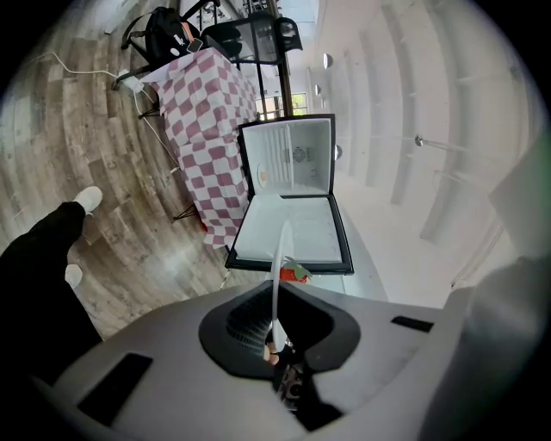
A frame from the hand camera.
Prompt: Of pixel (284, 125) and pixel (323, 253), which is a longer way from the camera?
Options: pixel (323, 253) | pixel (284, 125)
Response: pixel (284, 125)

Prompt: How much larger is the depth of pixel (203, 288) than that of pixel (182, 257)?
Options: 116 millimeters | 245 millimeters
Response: 245 millimeters

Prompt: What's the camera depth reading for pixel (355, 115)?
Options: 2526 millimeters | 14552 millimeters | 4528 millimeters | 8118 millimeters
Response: 2526 millimeters

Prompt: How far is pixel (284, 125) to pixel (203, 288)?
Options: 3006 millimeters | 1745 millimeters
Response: 1745 millimeters

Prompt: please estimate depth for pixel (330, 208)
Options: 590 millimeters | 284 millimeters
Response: 590 millimeters

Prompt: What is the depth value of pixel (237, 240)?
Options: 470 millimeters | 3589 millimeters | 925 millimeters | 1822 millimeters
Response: 470 millimeters

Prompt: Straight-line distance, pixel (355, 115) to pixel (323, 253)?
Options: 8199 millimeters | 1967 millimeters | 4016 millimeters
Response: 4016 millimeters

